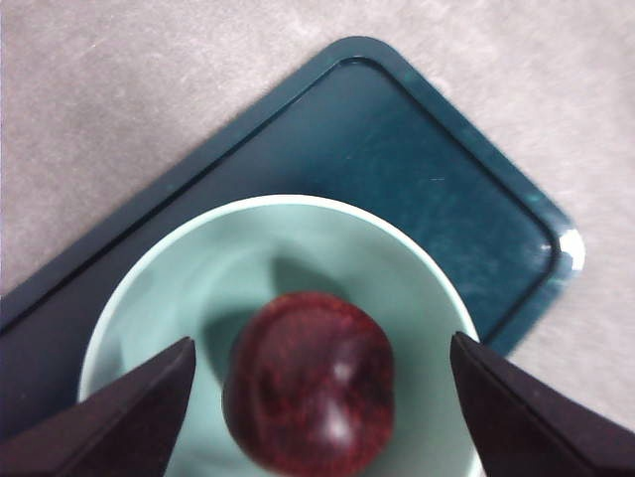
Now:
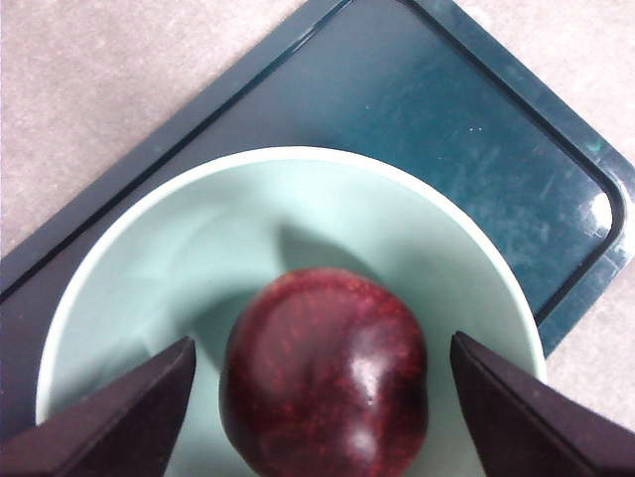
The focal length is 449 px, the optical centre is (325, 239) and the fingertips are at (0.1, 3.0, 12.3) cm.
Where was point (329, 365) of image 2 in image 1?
[316, 369]
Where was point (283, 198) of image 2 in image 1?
[279, 235]
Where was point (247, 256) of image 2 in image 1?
[248, 281]
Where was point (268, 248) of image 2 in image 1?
[265, 275]
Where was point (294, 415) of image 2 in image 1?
[287, 409]
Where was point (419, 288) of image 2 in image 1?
[389, 310]
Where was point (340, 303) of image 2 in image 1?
[326, 320]
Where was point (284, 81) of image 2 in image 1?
[279, 134]
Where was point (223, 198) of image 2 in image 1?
[230, 234]
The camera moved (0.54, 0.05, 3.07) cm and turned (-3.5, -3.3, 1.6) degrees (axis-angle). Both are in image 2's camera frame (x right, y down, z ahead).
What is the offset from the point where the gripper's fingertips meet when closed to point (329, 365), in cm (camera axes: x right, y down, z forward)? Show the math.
Match in image 1: (316, 369)
Lens distortion: small
With the camera's turn undone = (316, 369) rotated by (3.5, 3.3, -1.6) degrees = (345, 340)
Parallax in y = 340 - 365 = -25 px
Pixels from centre = 340 - 239 = 101 px
Depth = (focal length * move down - pixels from centre * move ahead) / parallax = (449 * 0.05 - 101 * 3.07) / (-25) = (22.45 - 310.07) / (-25) = -287.62 / (-25) = 11.5 cm
Right of the camera = (x - centre x) * depth / focal length = (329 - 325) * 11.5 / 449 = 0.1 cm
Down from the camera = (y - centre y) * depth / focal length = (365 - 239) * 11.5 / 449 = 3.2 cm
Offset = (right, down, depth) - fingertips = (0.1, 3.2, 11.5) - (0.1, 3.0, 12.3) = (0.0, 0.2, -0.8) cm
If I closed now, would that point be between the fingertips? yes
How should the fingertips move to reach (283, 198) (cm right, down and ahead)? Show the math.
Match in image 1: (279, 235)
Lens distortion: small
With the camera's turn undone = (279, 235) rotated by (3.5, 3.3, -1.6) degrees = (304, 209)
Parallax in x = 304 - 283 = 21 px
Pixels from centre = 304 - 325 = -21 px
Depth = (focal length * move right - pixels from centre * move ahead) / parallax = (449 * 0.54 - (-21) * 3.07) / 21 = (242.46 - (-64.47)) / 21 = 306.93 / 21 = 14.6 cm
Right of the camera = (x - centre x) * depth / focal length = (283 - 325) * 14.6 / 449 = -1.4 cm
Down from the camera = (y - centre y) * depth / focal length = (198 - 239) * 14.6 / 449 = -1.3 cm
Offset = (right, down, depth) - fingertips = (-1.4, -1.3, 14.6) - (0.1, 3.0, 12.3) = (-1.5, -4.3, 2.3) cm
If I closed now, would that point be between the fingertips? no
